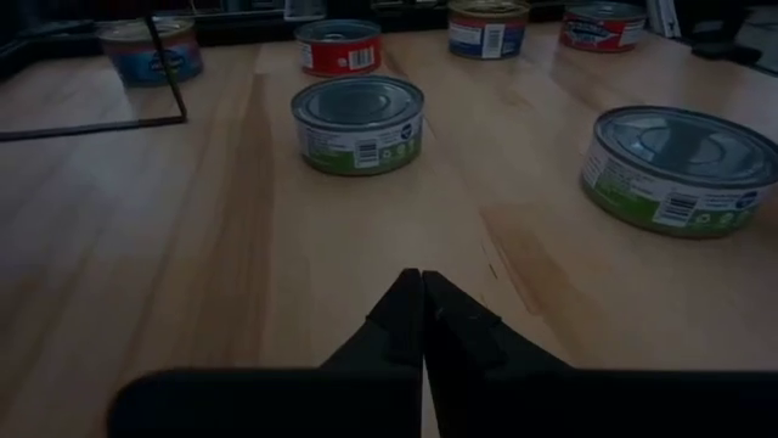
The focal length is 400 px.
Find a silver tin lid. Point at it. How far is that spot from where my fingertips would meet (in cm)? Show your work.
Where the fingertips would meet: at (428, 291), depth ≈ 11.0 cm
Silver tin lid: at (362, 102), depth ≈ 24.7 cm
Forward = object depth - fingertip depth = 24.7 - 11.0 = 13.7 cm
Right of the fingertips ≈ -2.8 cm
Down from the fingertips ≈ -9.4 cm
Distance = √(forward² + right² + down²) = √(13.7² + (-2.8)² + (-9.4)²) = 16.8 cm
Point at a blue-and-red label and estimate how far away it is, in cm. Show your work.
Pixel: (484, 40)
Opposite edges: (449, 36), (522, 40)
Size in pixels = √((522 - 449)² + (40 - 36)²) = 73 px
True size ≈ 7.5 cm
Depth = focal length · true size / size in pixels = 400 · 7.5 / 73 = 41.1 cm
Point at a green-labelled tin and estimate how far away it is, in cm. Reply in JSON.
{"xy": [678, 174], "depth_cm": 17.6}
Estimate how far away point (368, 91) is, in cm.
25.9
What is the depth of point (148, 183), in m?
0.240
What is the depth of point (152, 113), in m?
0.319
